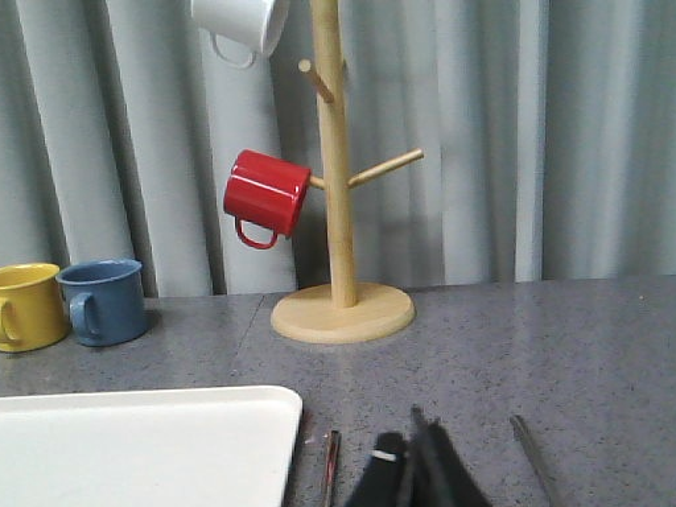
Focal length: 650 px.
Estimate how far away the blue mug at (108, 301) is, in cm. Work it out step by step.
Physical span ≈ 6.8 cm
Opposite edges: (67, 306), (142, 298)
Span in the image = √((142 - 67)² + (306 - 298)²) = 75 px
Depth = focal length · physical span / span in the image = 650 · 6.8 / 75 = 58.9 cm
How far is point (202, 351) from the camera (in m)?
0.609
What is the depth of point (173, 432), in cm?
47.5
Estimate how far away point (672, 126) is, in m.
0.739
